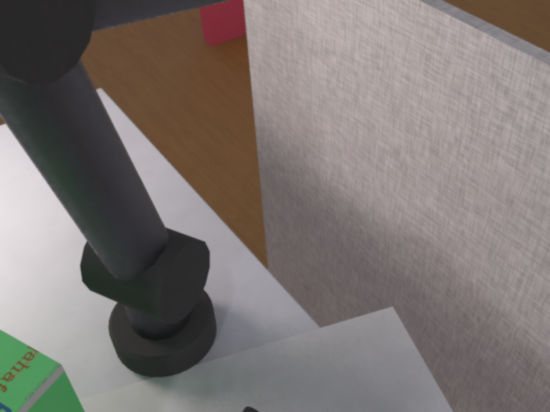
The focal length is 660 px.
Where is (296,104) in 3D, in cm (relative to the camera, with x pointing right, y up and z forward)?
(3.8, 17.8, 114.5)

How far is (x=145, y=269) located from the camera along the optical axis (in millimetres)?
578

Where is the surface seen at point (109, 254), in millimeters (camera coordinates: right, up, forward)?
(-139, -41, 551)

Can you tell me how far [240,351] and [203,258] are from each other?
0.12m

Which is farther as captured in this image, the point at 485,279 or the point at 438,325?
the point at 438,325

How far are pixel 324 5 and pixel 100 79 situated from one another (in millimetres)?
1885

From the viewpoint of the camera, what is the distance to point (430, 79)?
2.701 feet

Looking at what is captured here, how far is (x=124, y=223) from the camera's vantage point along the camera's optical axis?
0.52 m

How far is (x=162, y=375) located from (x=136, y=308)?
0.09 metres

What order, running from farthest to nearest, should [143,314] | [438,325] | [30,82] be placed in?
[438,325] > [143,314] > [30,82]

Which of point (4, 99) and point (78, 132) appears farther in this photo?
point (78, 132)

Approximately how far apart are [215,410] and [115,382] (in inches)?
4.34

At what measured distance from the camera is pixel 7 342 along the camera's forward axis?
453 millimetres

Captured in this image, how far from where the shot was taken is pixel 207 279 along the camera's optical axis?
0.76 metres

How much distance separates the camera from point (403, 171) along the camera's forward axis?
3.147 feet

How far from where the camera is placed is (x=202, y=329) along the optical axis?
0.66m

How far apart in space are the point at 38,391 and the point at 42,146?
0.16 m

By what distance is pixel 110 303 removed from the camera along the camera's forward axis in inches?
29.14

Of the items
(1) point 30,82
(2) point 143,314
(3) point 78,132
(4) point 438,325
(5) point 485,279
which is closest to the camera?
(1) point 30,82

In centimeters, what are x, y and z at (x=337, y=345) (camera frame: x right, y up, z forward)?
(6.5, -14.5, 68.1)

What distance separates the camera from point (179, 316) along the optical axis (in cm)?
62.0

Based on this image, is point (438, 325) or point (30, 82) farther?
point (438, 325)

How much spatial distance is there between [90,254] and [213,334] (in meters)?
0.16
